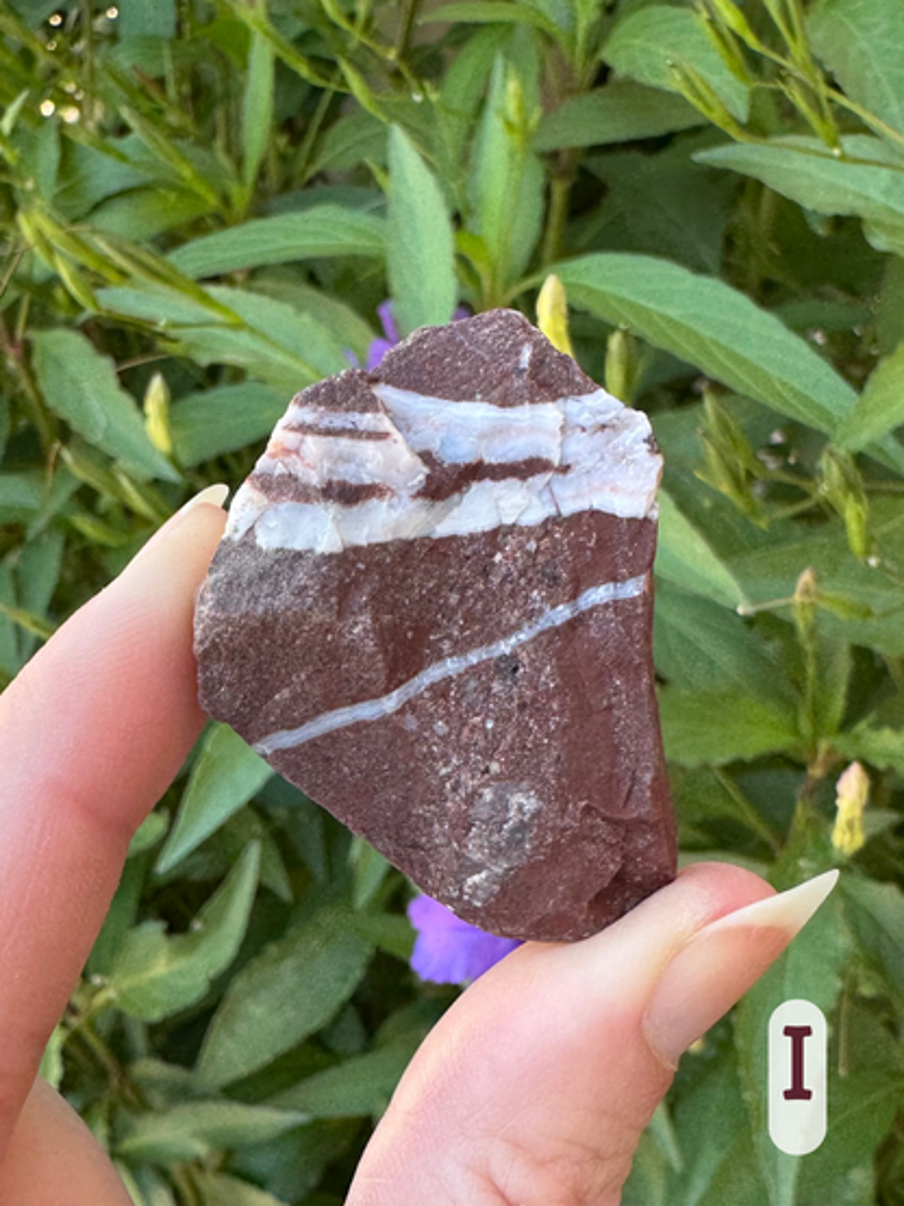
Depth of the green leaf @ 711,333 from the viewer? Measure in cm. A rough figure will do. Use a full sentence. The range from the camera to the green leaf @ 711,333 is 31 centimeters.
